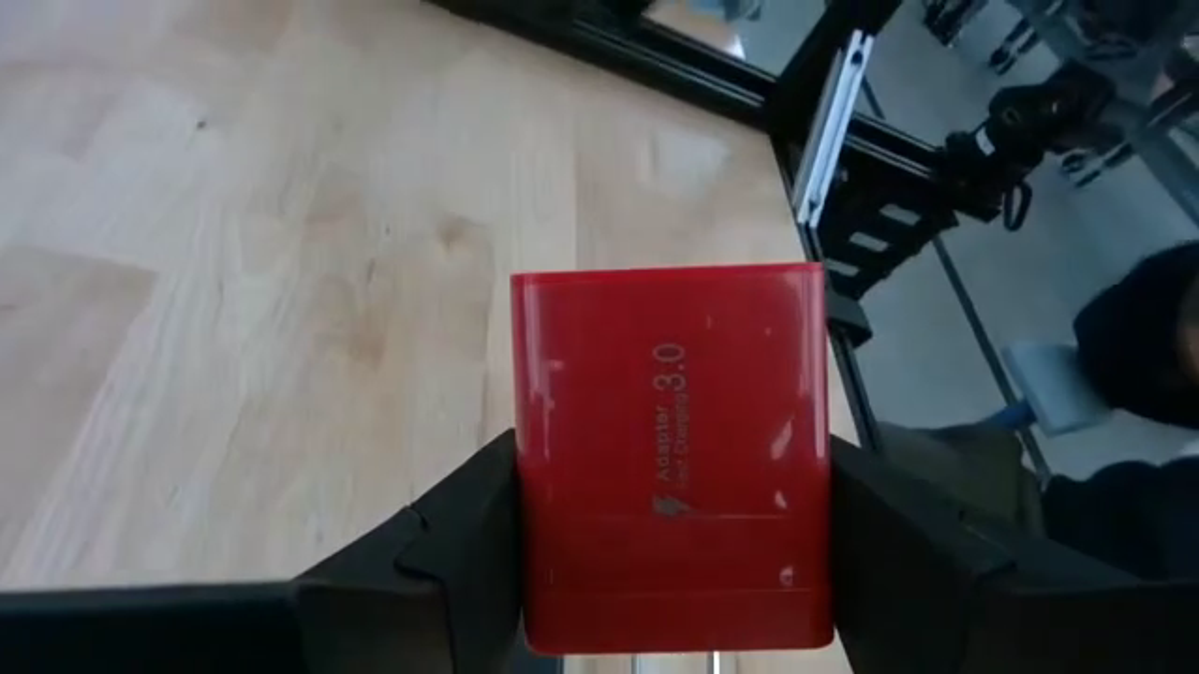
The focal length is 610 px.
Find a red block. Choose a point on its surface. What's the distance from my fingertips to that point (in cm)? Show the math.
Where the fingertips would meet: at (660, 449), depth ≈ 11.0 cm
Red block: at (669, 450), depth ≈ 8.4 cm
Forward = object depth - fingertip depth = 8.4 - 11.0 = -2.6 cm
Right of the fingertips ≈ -0.1 cm
Down from the fingertips ≈ -0.4 cm
Distance = √(forward² + right² + down²) = √((-2.6)² + (-0.1)² + (-0.4)²) = 2.6 cm
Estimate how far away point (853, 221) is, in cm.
61.0
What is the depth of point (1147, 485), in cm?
52.0
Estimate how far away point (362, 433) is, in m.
0.248
